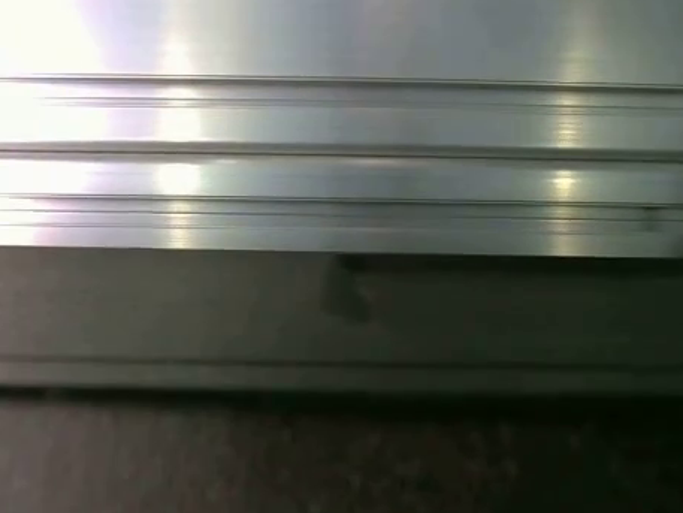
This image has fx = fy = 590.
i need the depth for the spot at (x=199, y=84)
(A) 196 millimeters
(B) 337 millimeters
(A)
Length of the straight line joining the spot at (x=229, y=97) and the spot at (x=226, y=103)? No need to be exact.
2 millimeters.
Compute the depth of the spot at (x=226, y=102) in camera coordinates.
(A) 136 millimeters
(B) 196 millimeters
(B)
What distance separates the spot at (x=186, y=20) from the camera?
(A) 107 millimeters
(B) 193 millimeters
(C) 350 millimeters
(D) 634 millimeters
(B)
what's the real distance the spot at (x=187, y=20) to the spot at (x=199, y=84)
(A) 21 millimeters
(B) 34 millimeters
(A)
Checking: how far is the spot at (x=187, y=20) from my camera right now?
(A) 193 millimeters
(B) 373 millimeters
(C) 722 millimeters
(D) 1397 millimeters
(A)
